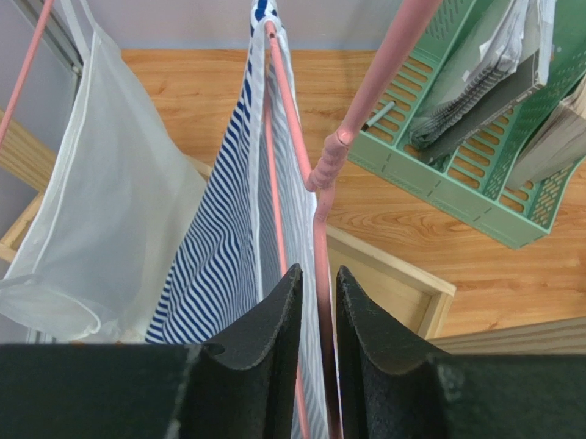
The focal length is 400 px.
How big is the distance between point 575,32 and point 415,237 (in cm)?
36.0

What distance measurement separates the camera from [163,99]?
68.0 cm

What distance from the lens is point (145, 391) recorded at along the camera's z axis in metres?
0.032

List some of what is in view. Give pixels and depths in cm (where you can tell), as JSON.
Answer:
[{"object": "thin white cloth", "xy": [118, 201], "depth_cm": 39.2}, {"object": "pink hanger", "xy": [320, 228]}]

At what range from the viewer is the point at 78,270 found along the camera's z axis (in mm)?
342

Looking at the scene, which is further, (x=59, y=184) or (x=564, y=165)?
(x=564, y=165)

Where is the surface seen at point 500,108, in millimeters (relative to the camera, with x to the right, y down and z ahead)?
(241, -129, 442)

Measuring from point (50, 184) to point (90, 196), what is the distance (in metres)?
0.037

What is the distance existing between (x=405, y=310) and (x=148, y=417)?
56.8cm

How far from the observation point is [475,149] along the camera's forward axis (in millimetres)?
648

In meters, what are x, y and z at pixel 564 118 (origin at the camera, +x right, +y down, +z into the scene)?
(0.332, -0.124, 0.459)

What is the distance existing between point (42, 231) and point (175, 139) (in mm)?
378

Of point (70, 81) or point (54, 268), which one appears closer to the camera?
point (54, 268)

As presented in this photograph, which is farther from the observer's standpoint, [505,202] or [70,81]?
[70,81]

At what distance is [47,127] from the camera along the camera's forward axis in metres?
0.663

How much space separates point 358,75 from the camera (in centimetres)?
70.0

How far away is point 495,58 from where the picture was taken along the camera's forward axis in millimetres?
402

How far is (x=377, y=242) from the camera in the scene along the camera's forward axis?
0.599 metres
